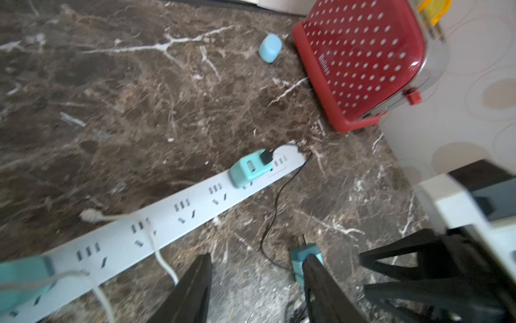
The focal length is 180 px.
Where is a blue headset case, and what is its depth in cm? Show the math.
Position in the image: (270, 48)
Opposite edges: (263, 60), (278, 36)
Apparent size = √((278 − 263)² + (60 − 36)²) = 28 px
Physical size ≈ 5.7 cm
Depth = focal length × physical size / apparent size = 180 × 5.7 / 28 = 36.6 cm
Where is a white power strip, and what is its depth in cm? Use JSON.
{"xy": [168, 215], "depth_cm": 19.4}
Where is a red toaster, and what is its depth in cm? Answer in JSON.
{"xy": [359, 64], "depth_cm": 33.4}
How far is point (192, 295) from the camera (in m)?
0.071
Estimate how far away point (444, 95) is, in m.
0.447
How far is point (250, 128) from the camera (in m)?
0.317
